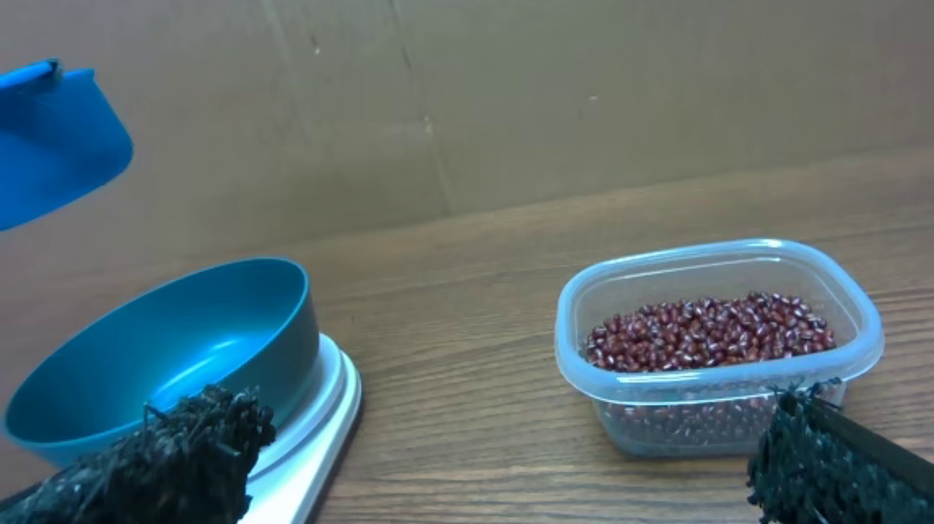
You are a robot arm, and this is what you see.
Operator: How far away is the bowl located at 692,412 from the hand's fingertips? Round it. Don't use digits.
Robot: nineteen centimetres
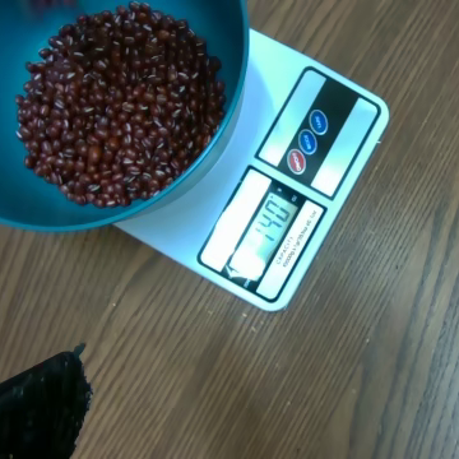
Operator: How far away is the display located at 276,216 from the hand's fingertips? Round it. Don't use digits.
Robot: sixteen centimetres
